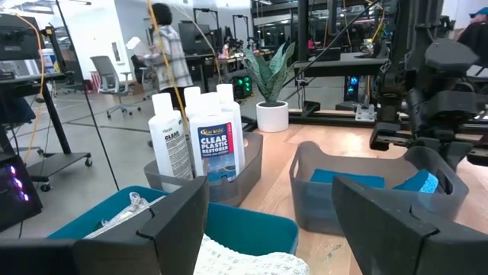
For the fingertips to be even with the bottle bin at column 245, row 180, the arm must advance 26.0cm.
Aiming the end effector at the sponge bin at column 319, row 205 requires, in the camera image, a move down.
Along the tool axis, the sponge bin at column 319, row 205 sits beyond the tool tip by 16.8cm.
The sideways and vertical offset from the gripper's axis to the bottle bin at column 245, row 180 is 1.3cm left and 14.4cm down.
